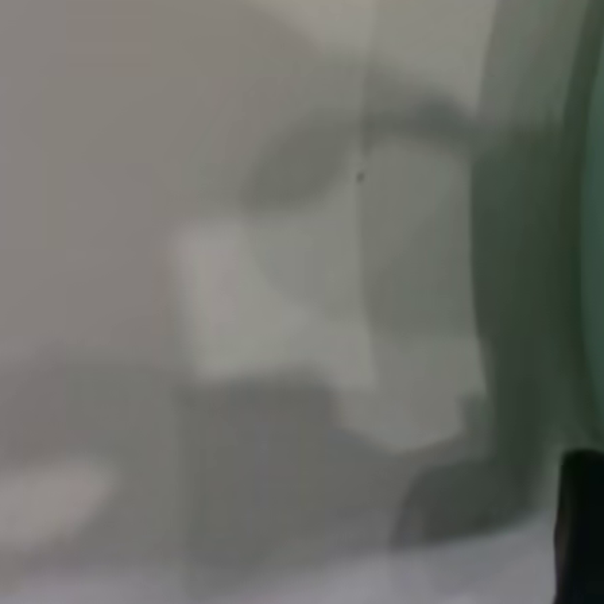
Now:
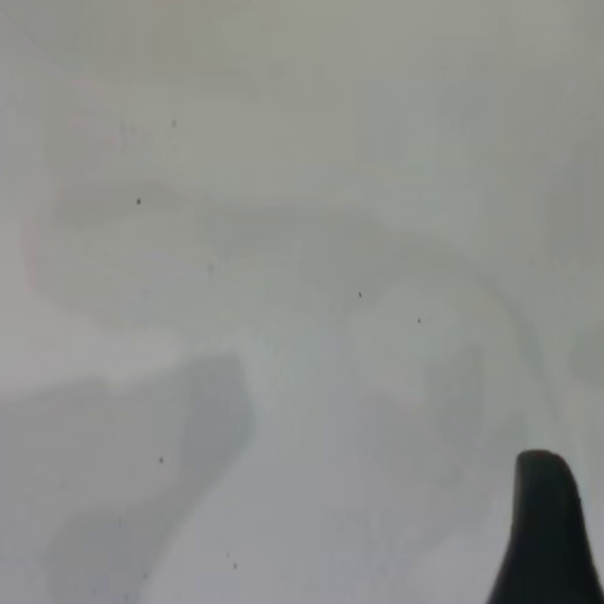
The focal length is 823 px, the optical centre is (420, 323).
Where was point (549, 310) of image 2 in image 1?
out of view
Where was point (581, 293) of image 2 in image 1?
out of view
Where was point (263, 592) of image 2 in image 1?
out of view
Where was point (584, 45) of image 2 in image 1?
out of view
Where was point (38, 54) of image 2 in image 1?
out of view
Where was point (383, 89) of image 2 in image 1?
out of view
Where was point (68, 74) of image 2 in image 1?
out of view
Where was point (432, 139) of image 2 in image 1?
out of view
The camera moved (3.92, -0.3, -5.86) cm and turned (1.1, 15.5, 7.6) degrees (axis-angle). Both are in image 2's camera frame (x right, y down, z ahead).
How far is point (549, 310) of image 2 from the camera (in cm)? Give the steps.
In image 1: out of view, so can't triangulate
Depth by eye: about 30.0 cm
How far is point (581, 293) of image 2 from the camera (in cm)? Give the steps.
In image 1: out of view, so can't triangulate
Depth by eye: about 31.7 cm
